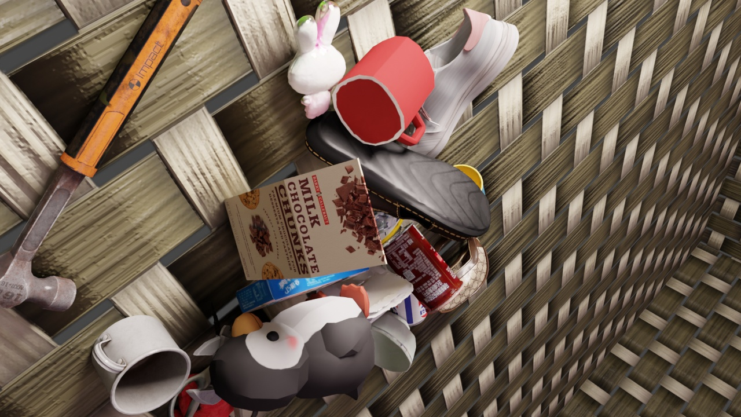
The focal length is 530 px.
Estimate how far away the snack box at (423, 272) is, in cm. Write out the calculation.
Edges: (395, 238), (448, 300)
Real size parallel to the image plane ≈ 12.1 cm
Size in pixels = √((448 − 395)² + (300 − 238)²) = 82 px
Depth = focal length × real size / size in pixels = 530 × 12.1 / 82 = 78.2 cm
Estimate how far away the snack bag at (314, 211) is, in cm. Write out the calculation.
Edges: (237, 249), (373, 210)
Real size parallel to the image plane ≈ 14.2 cm
Size in pixels = √((373 − 237)² + (249 − 210)²) = 141 px
Depth = focal length × real size / size in pixels = 530 × 14.2 / 141 = 53.4 cm
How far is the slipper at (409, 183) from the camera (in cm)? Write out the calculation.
Edges: (306, 137), (490, 222)
Real size parallel to the image plane ≈ 25.1 cm
Size in pixels = √((490 − 306)² + (222 − 137)²) = 203 px
Depth = focal length × real size / size in pixels = 530 × 25.1 / 203 = 65.5 cm
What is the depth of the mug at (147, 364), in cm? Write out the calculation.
Edges: (120, 320), (162, 405)
Real size parallel to the image plane ≈ 10.1 cm
Size in pixels = √((162 − 120)² + (405 − 320)²) = 95 px
Depth = focal length × real size / size in pixels = 530 × 10.1 / 95 = 56.3 cm
